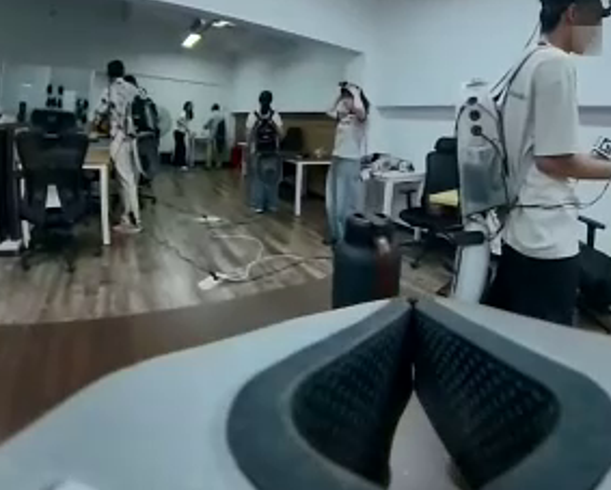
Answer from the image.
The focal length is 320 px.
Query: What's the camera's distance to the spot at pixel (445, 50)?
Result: 8.3 feet.
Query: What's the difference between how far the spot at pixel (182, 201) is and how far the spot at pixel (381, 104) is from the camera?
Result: 3.7 feet.
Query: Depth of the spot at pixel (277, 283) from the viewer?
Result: 8.3 feet.
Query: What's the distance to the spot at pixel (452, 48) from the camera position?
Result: 8.1 feet.
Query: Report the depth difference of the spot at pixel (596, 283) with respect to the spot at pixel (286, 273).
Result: -4.4 feet.
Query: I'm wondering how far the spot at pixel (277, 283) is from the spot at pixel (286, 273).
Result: 0.6 feet.
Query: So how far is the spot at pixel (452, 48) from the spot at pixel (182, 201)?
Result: 12.8 feet.
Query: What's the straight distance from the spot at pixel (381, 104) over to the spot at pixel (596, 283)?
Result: 9.5 feet.
